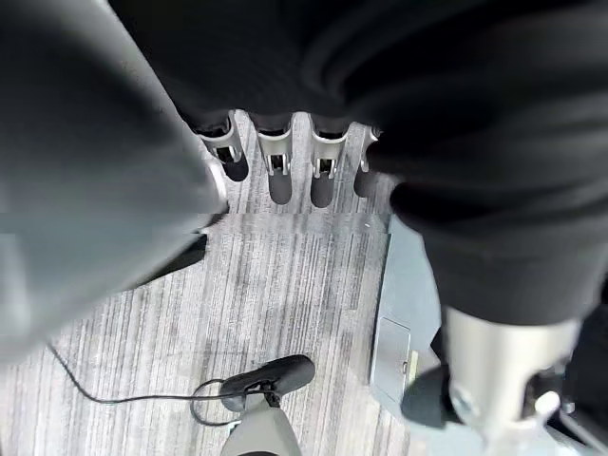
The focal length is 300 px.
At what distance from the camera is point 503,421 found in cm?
8.6

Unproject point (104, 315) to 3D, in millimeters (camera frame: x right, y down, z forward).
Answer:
(-338, 115, 483)

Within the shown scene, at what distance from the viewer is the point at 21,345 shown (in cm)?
12.6

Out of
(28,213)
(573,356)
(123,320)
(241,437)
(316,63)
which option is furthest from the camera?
(123,320)

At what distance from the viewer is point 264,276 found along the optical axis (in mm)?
550

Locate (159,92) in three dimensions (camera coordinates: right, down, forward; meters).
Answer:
(-0.059, -0.059, 0.115)

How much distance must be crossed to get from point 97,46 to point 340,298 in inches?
21.77

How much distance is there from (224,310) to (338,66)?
523mm

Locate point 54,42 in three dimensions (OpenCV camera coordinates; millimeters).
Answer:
(-73, -58, 83)

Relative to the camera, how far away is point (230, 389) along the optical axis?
0.524 meters

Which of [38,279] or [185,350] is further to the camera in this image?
[185,350]

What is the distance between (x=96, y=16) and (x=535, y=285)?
139 millimetres

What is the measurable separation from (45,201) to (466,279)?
126 millimetres

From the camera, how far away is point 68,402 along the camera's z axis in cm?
48.1

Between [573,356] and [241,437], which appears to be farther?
[241,437]

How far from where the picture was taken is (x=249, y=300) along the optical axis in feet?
1.787

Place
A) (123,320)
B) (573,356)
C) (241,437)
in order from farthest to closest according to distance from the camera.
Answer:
(123,320) > (241,437) > (573,356)

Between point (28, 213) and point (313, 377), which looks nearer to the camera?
point (28, 213)

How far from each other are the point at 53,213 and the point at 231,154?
7.1cm

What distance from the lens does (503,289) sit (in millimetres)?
65

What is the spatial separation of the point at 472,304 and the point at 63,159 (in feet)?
0.417

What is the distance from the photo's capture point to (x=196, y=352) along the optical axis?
0.527 m

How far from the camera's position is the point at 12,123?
0.080 meters
